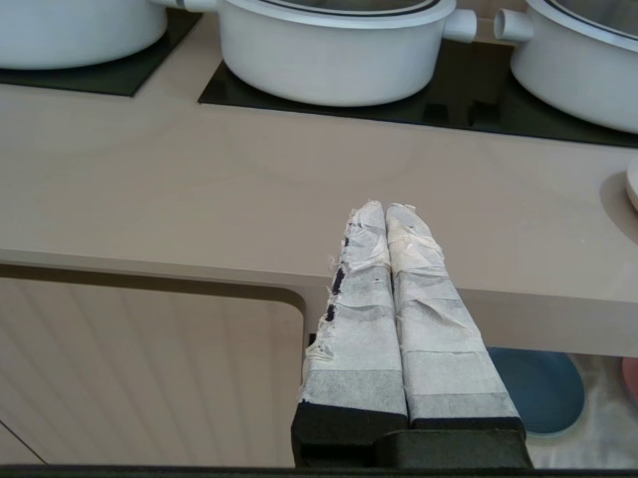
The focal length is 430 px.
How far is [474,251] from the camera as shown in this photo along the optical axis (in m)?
0.396

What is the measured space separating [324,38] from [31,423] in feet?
2.010

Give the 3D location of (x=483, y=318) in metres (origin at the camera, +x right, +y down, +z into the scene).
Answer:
(0.149, 0.072, 0.384)

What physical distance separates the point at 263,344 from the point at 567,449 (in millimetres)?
579

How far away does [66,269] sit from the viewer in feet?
1.276

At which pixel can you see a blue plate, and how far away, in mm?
(537,392), 742 mm

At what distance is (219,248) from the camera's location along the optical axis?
0.378m

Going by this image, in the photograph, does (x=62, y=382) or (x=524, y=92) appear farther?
(x=524, y=92)

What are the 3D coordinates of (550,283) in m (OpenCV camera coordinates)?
(0.205, 0.039, 0.371)

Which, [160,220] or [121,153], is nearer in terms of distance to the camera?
[160,220]

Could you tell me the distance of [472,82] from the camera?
0.658 meters

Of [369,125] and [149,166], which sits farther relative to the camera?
[369,125]

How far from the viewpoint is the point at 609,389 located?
741 mm

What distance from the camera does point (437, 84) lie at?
64.6 cm

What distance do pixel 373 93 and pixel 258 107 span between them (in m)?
0.146

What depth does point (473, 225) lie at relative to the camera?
422mm

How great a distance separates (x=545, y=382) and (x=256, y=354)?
0.585 m

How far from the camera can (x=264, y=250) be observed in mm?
380
